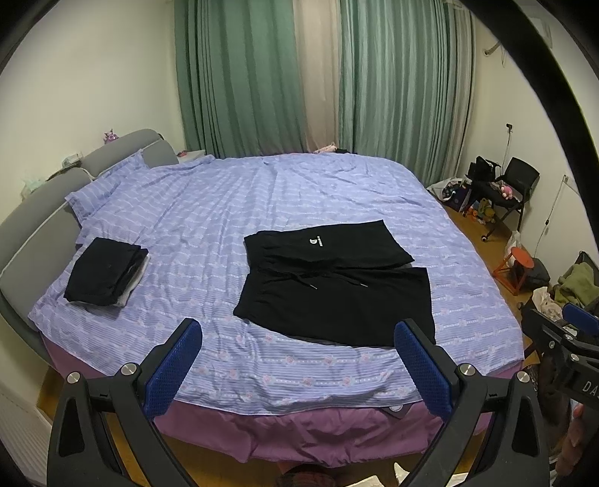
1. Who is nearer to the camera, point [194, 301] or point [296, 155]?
It looks like point [194, 301] is nearer.
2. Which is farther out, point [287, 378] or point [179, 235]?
Point [179, 235], by depth.
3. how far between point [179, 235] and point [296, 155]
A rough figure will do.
It comes to 114 cm.
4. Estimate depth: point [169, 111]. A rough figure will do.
Point [169, 111] sits about 208 cm away.
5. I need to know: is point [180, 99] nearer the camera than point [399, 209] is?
no
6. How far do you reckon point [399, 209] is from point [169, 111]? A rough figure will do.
approx 264 cm
